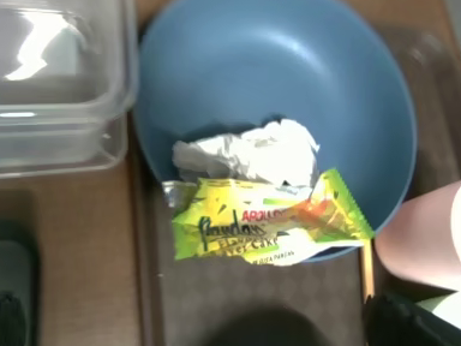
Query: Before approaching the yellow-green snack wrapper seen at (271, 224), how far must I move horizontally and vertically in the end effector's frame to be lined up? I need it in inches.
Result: Right by 1.8 inches; down by 2.2 inches
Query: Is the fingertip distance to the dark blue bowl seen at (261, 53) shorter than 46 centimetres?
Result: Yes
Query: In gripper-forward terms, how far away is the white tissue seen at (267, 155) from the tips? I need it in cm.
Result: Roughly 16.6 centimetres
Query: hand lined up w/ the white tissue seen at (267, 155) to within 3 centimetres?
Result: No
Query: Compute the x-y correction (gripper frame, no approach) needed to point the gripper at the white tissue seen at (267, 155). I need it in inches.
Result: Right by 1.9 inches; down by 1.2 inches
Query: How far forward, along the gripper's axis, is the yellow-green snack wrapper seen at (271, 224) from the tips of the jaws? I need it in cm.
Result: Roughly 12.4 centimetres
